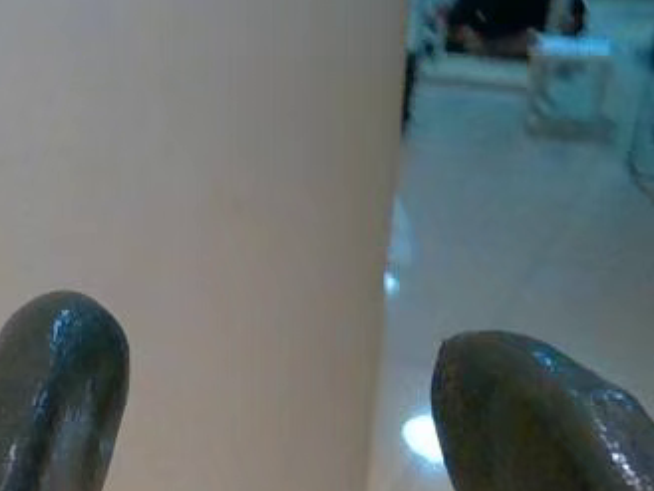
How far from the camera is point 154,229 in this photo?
1.406 feet

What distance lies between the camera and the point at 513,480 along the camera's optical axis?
85 mm

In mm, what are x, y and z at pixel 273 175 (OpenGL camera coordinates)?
(-37, 46, -552)

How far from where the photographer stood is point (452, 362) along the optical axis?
0.104 meters

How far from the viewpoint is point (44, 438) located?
6.7cm

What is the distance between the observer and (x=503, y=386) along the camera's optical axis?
0.090 meters

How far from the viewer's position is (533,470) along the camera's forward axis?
0.081 metres

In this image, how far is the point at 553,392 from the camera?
0.082 metres

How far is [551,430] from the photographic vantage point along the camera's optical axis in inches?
3.08

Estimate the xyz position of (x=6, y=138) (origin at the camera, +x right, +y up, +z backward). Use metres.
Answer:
(-0.129, 0.044, -0.313)

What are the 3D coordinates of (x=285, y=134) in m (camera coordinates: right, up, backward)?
(-0.029, 0.075, -0.553)

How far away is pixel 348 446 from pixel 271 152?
0.442 metres

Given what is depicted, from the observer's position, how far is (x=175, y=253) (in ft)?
1.488
